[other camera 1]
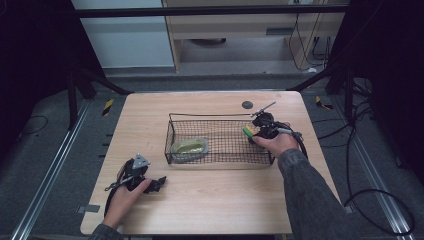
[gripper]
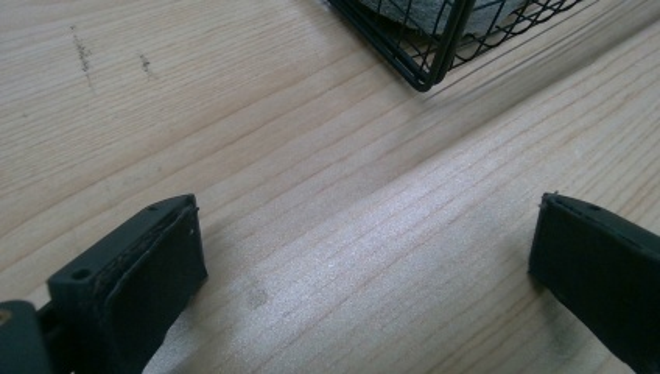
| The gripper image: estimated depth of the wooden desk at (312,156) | 12 cm |
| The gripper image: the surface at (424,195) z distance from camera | 11 cm |
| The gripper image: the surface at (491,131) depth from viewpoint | 12 cm |
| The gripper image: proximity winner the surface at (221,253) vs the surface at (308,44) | The surface at (221,253) |
